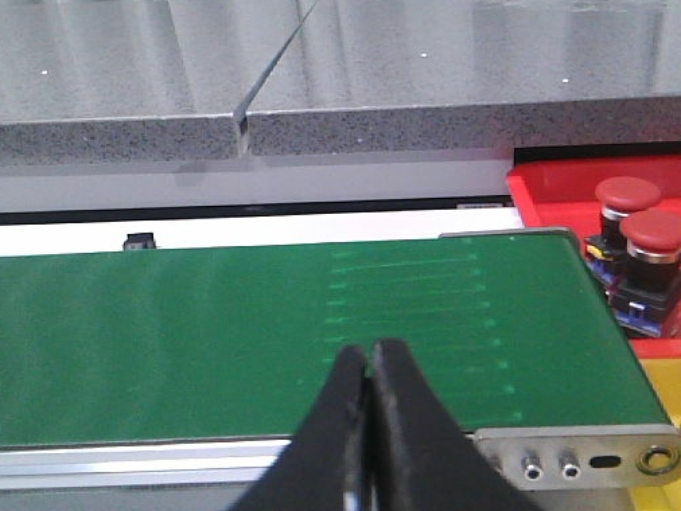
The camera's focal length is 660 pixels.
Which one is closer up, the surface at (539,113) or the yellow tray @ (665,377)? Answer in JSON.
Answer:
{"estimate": "yellow tray @ (665,377)"}
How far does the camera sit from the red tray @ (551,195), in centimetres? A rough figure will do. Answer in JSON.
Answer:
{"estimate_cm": 55}
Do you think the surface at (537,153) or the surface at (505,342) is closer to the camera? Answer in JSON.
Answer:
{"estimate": "surface at (505,342)"}
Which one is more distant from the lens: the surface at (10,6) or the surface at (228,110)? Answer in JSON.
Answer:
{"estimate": "surface at (10,6)"}
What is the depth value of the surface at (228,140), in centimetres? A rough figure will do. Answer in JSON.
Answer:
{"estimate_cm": 53}
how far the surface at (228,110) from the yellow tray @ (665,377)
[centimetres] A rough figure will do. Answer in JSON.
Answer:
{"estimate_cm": 37}
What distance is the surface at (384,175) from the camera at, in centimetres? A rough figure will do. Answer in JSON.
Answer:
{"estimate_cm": 56}
